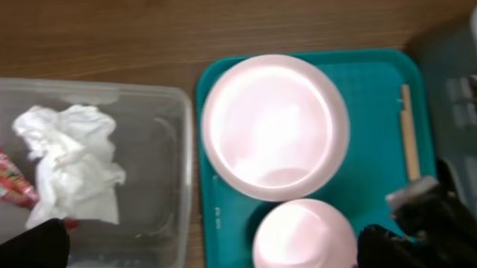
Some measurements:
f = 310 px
- The tissue sits toward which compass direction, east or west, if this photo was taken with the camera level and looking south?
= east
- Which way should the wrist camera pan, left or right, to bring the teal tray located at (368,72) to the middle of the image?
= right
- Is it false that the tissue sits right of the photo's centre?
= yes
